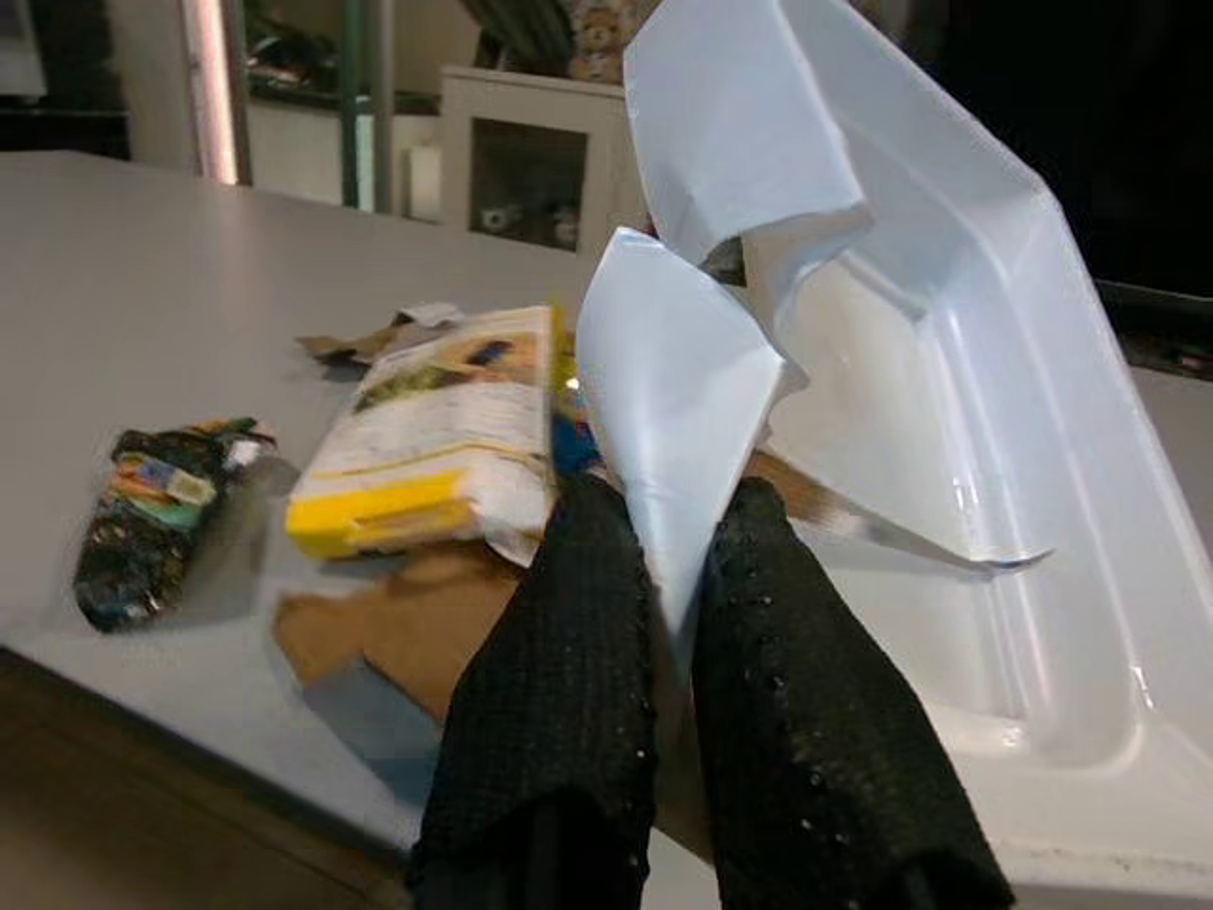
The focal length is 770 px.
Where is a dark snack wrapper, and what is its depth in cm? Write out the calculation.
Position in the image: (175, 474)
Opposite edges: (108, 483), (200, 540)
Size in pixels = √((200 − 108)² + (540 − 483)²) = 108 px
Real size ≈ 4.0 cm
Depth = focal length × real size / size in pixels = 770 × 4.0 / 108 = 28.5 cm
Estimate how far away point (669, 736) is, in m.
0.073
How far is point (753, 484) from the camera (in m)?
0.084
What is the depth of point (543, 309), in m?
0.424
